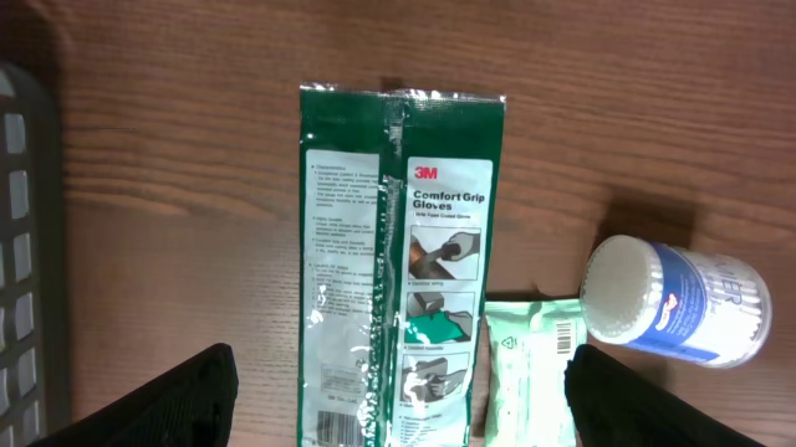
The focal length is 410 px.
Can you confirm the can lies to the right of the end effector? yes
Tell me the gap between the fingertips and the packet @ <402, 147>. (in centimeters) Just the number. 20.0
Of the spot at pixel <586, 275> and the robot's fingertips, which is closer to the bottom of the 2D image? the robot's fingertips
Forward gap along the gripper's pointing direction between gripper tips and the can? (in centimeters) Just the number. 12.9
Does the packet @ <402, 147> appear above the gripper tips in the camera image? yes
